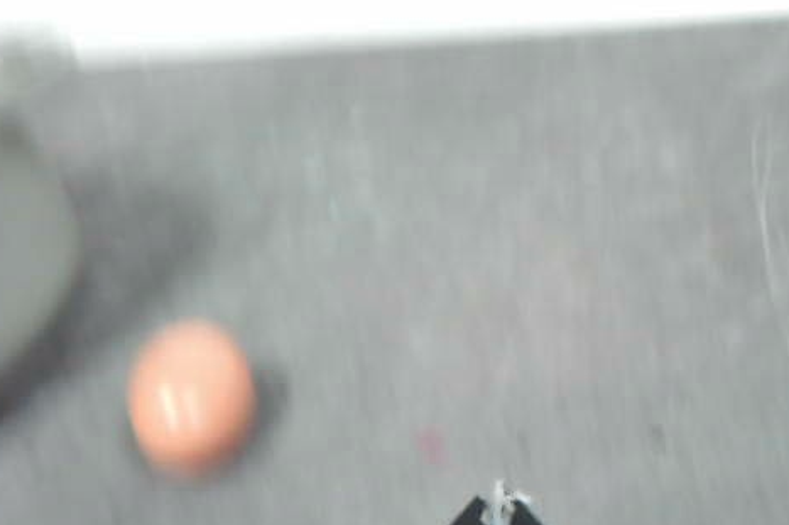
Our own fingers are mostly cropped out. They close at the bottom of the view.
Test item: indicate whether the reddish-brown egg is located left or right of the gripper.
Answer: That's left.
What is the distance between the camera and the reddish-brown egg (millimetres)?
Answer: Somewhere near 278 mm.
